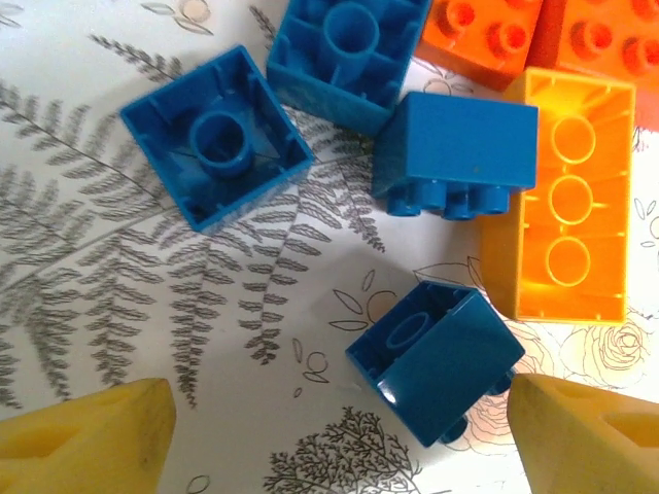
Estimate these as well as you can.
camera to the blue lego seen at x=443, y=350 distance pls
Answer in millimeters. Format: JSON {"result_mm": 86}
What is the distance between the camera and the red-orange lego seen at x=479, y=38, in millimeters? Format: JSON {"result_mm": 113}
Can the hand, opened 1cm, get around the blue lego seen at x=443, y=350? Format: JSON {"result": false}
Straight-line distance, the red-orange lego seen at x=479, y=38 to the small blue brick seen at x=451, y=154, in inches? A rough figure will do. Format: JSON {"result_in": 2}
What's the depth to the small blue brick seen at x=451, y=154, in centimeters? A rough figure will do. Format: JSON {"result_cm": 9}
